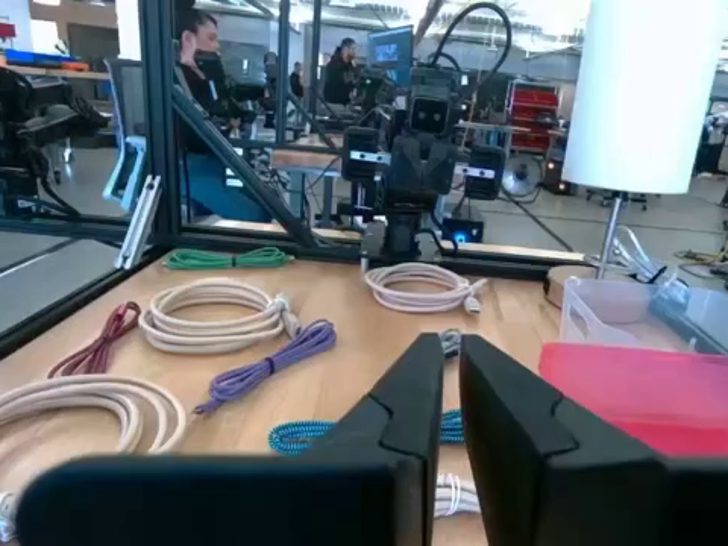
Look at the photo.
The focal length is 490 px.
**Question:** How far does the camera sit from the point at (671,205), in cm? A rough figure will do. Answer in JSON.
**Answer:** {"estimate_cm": 518}

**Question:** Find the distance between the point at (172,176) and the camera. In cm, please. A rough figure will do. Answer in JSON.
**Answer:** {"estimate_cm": 75}

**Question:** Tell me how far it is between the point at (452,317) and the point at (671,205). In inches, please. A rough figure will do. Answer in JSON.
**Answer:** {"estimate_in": 225}

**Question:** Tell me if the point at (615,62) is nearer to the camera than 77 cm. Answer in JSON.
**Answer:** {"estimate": true}

